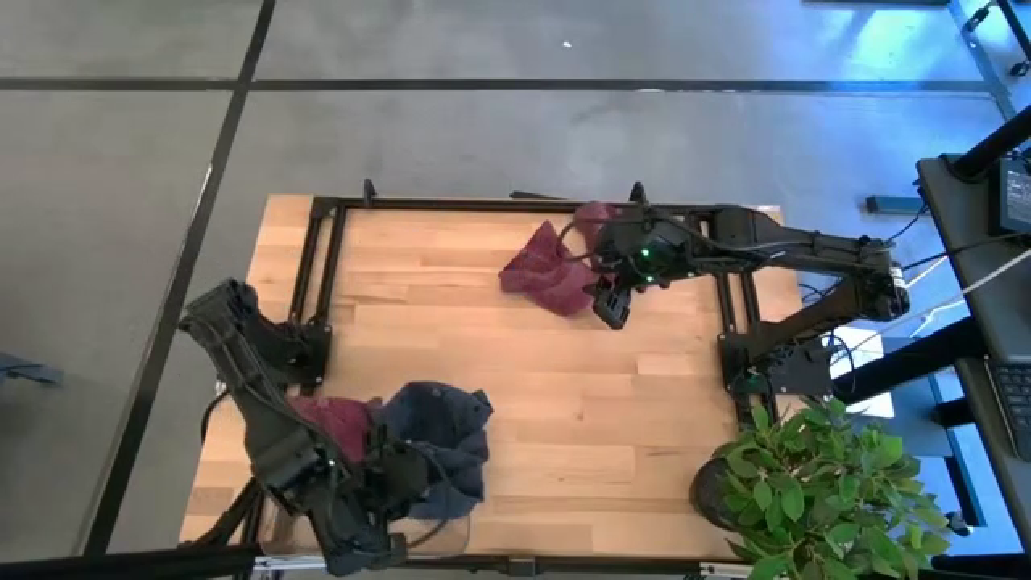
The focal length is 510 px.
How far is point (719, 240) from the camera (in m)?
0.61
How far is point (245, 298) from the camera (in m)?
0.66
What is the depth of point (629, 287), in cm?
75.1
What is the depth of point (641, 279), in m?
0.72
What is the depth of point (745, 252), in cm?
59.8
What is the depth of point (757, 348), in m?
0.91
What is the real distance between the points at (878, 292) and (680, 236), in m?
0.27
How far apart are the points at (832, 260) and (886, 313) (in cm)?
14.5
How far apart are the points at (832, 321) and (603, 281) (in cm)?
35.7
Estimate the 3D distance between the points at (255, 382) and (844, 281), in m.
0.79
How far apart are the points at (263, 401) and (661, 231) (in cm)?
49.1
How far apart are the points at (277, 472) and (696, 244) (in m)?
0.53
